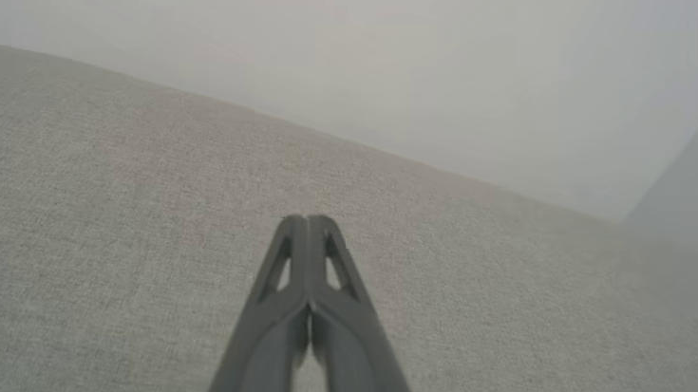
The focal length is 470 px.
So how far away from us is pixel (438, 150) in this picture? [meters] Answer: Pixel (438, 150) sits about 0.728 meters away.
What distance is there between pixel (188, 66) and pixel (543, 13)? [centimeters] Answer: I get 48.2 centimeters.
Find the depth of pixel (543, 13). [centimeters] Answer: Pixel (543, 13) sits about 61.7 centimeters away.
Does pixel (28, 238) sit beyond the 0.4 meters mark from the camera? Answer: No.
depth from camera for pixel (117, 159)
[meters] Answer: 0.313 meters or so.
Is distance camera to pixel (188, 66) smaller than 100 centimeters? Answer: Yes.
